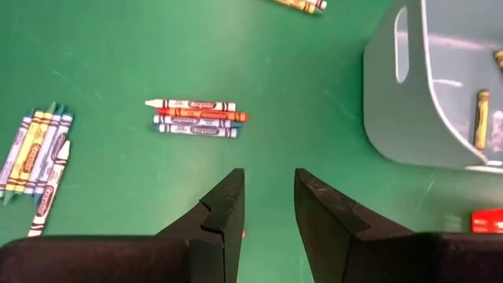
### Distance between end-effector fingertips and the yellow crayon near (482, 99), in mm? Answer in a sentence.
Right now, the yellow crayon near (482, 99) is 306 millimetres from the gripper tips.

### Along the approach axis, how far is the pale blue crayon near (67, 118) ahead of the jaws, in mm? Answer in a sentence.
The forward offset of the pale blue crayon near (67, 118) from the gripper's fingertips along the gripper's pointing direction is 149 millimetres.

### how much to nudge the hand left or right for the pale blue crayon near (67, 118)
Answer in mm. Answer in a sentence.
Laterally, the pale blue crayon near (67, 118) lies away from the gripper tips by 194 millimetres left.

